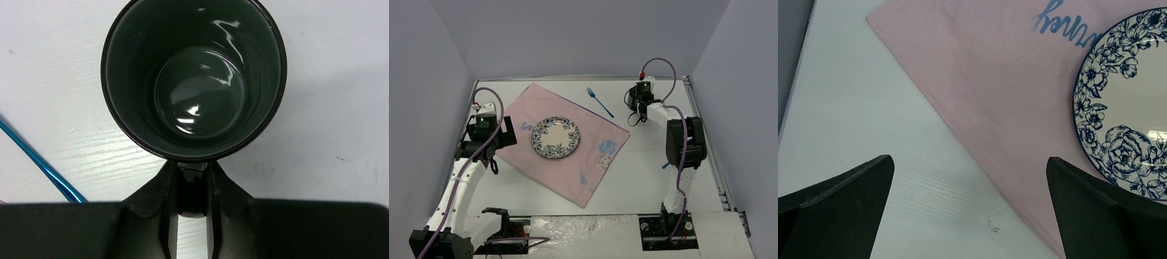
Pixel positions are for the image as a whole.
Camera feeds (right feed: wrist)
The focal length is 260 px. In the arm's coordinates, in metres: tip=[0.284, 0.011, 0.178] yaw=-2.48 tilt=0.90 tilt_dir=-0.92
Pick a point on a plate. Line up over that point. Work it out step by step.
Plate: pixel (1142, 101)
Going straight down, the gripper lands at: (973, 147)
Error right in the picture ≈ 0.198 m
Error up in the picture ≈ 0.055 m
Picture right, in the arm's axes = (cos(yaw), sin(yaw)) = (cos(-2.48), sin(-2.48)) = (-0.789, -0.614)
Picture up, in the arm's axes = (-sin(yaw), cos(yaw)) = (0.614, -0.789)
Move = error right * picture right + error up * picture up = 0.198 * (-0.789, -0.614) + 0.055 * (0.614, -0.789) = (-0.122, -0.165) m
Goal = tip + move = (0.284, 0.011) + (-0.122, -0.165) = (0.162, -0.154) m
Length of the move = sqrt((-0.122)^2 + (-0.165)^2) = 0.205 m
Lined up before moving (within 0.02 m)? 0.205 >= 0.02, so no
